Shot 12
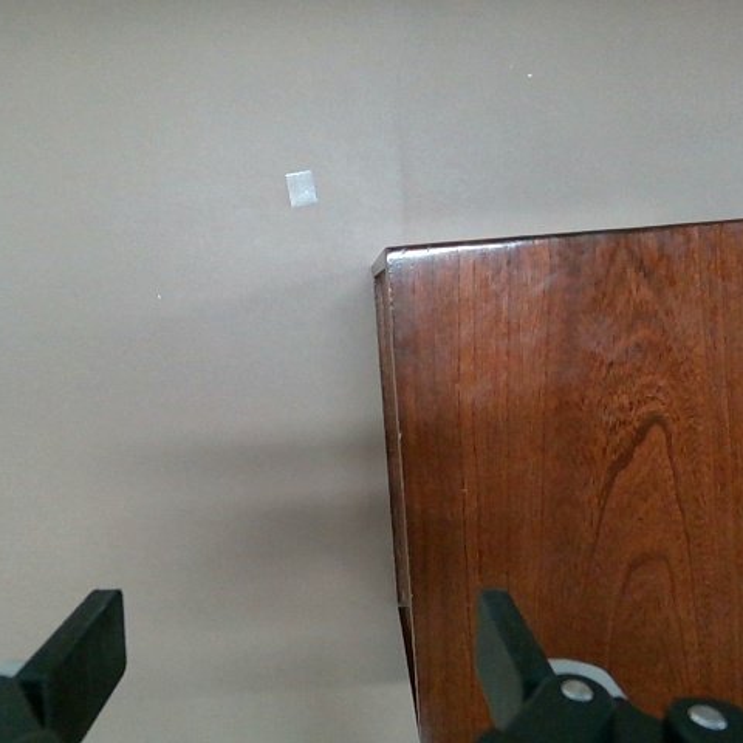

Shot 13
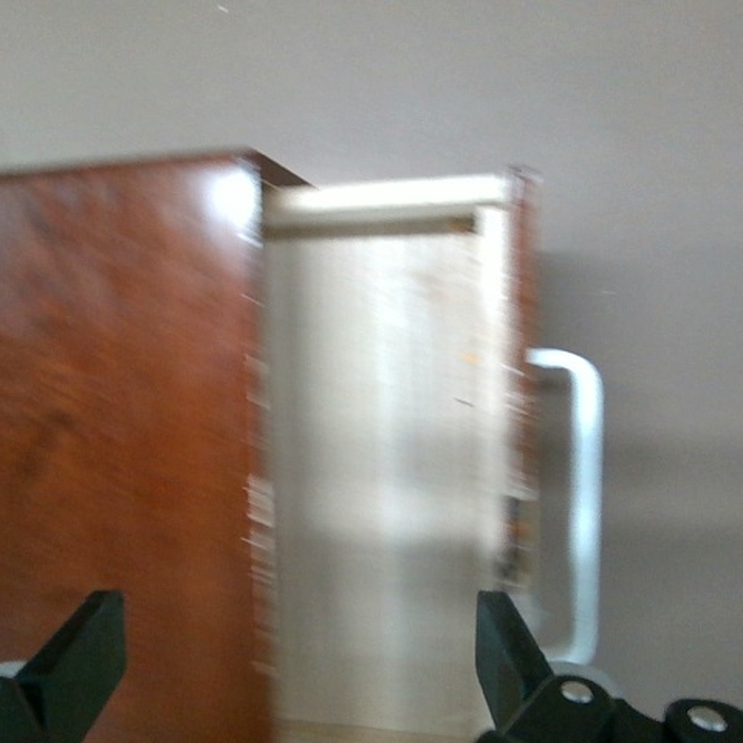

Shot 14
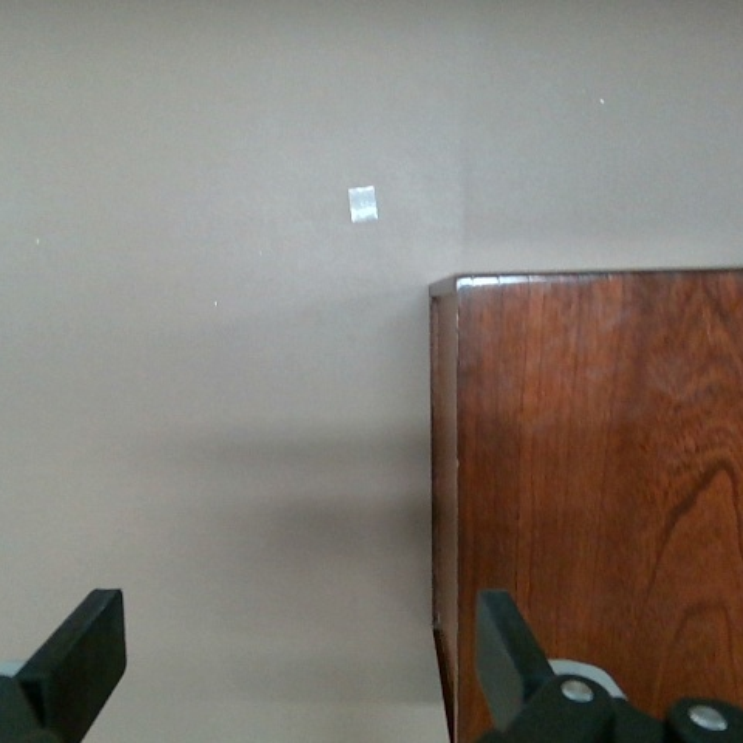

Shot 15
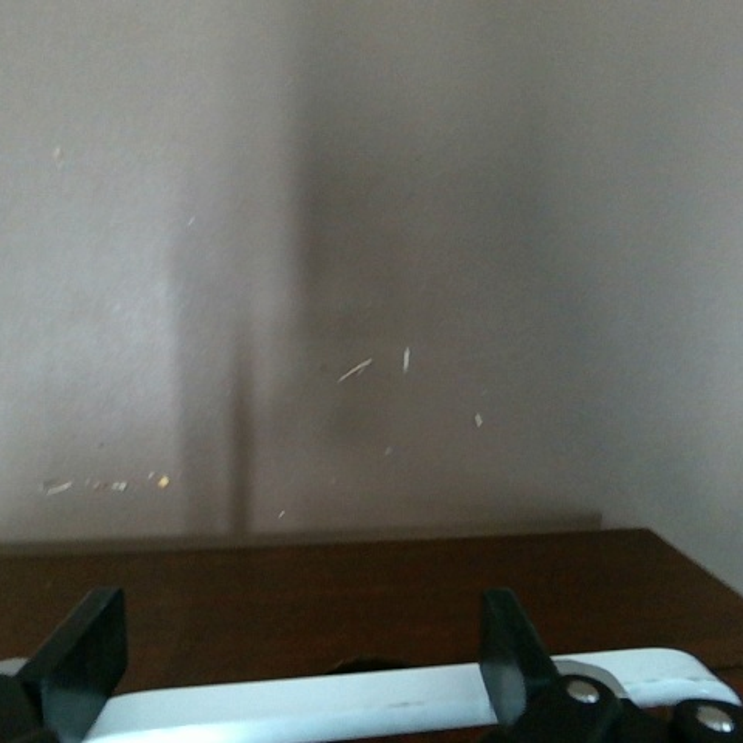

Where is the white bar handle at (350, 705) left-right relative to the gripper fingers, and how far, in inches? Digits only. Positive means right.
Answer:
0.5
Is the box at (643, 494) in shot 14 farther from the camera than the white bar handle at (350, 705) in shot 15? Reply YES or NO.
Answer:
YES
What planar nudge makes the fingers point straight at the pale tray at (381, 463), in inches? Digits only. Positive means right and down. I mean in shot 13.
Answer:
[1.3, -0.1]
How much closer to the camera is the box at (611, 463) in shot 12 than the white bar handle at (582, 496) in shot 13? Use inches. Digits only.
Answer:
2.3
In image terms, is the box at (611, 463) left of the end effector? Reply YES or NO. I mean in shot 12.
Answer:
NO
